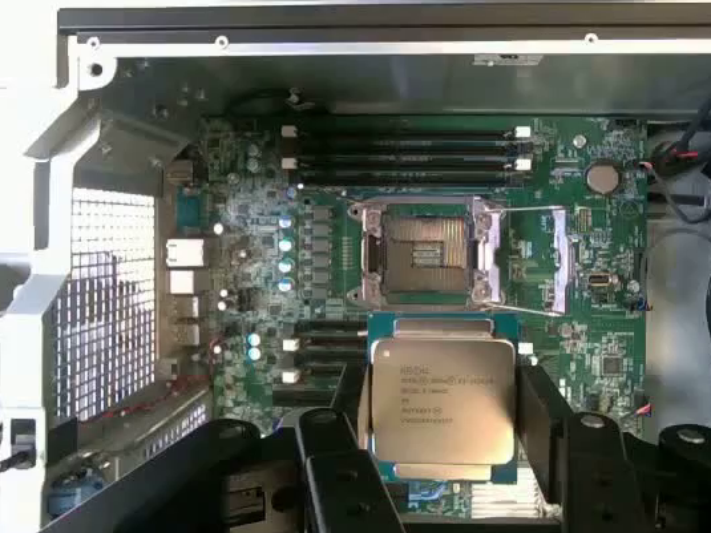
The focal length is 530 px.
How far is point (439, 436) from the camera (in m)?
0.14
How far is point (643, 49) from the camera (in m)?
0.19
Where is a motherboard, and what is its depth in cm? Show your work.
Pixel: (339, 219)
Edges: (209, 273), (639, 273)
Apparent size = 639 - 209 = 430 px
Physical size ≈ 28.3 cm
Depth = focal length * physical size / apparent size = 530 * 28.3 / 430 = 34.9 cm
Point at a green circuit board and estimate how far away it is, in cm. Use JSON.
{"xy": [576, 235], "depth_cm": 34.0}
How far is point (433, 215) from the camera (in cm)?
33.8
